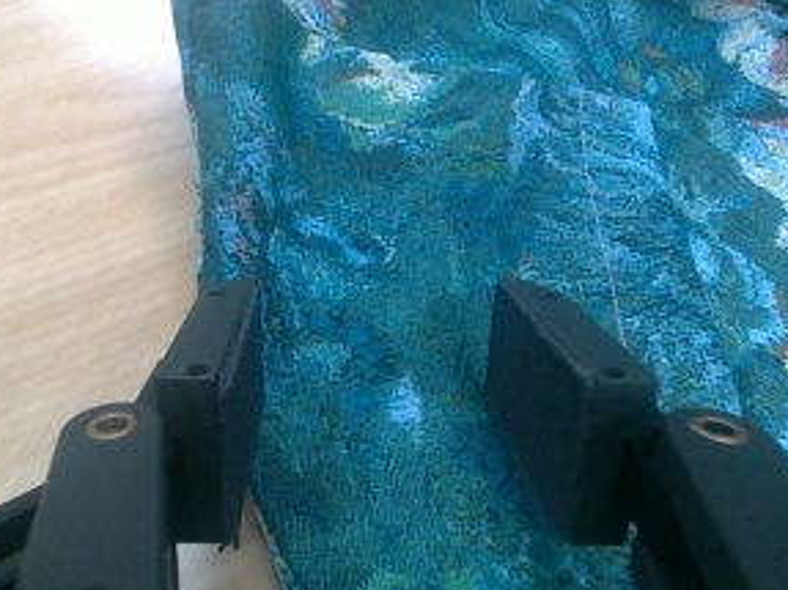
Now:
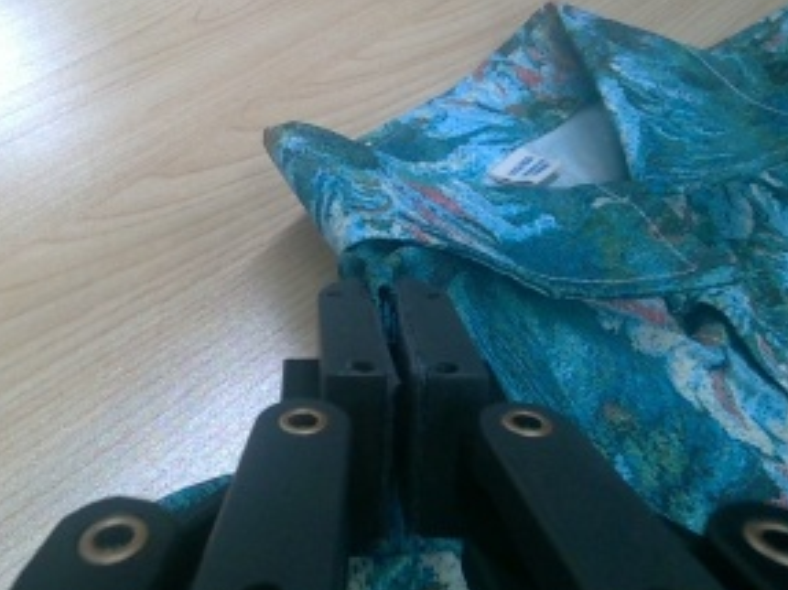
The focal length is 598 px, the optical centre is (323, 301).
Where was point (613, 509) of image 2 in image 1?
on the gripper
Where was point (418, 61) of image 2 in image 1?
out of view
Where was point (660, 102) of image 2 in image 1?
out of view
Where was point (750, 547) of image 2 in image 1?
on the gripper
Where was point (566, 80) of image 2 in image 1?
out of view
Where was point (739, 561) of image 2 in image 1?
on the gripper
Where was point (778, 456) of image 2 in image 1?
out of view
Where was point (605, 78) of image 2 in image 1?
out of view
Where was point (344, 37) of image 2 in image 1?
out of view
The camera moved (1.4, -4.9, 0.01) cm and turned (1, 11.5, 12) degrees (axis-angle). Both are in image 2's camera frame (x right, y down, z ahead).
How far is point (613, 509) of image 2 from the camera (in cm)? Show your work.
Same point in image 1: it moves with the camera, so can't triangulate
Depth by eye ≈ 5.7 cm
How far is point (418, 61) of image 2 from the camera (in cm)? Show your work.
Same point in image 1: out of view, so can't triangulate
Depth by eye ≈ 20.6 cm
